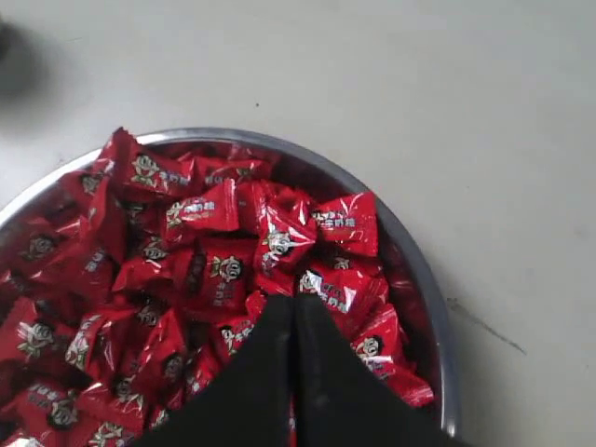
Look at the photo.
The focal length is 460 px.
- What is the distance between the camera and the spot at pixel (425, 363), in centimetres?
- 19.5 centimetres
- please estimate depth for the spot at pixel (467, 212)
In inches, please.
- 9.9 inches
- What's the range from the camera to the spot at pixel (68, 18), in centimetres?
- 32.7 centimetres
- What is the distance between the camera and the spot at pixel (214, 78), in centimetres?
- 29.9 centimetres
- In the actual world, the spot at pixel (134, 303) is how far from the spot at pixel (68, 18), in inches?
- 8.8 inches
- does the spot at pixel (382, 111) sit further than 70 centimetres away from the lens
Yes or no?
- no
